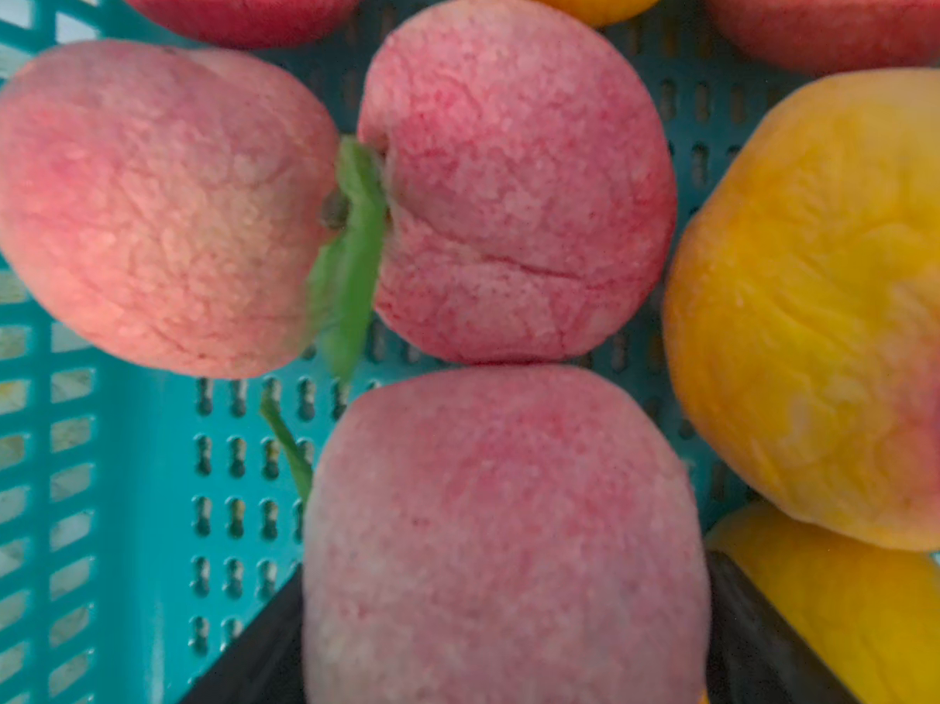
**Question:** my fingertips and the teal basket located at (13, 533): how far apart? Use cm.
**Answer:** Estimated at 10.0 cm.

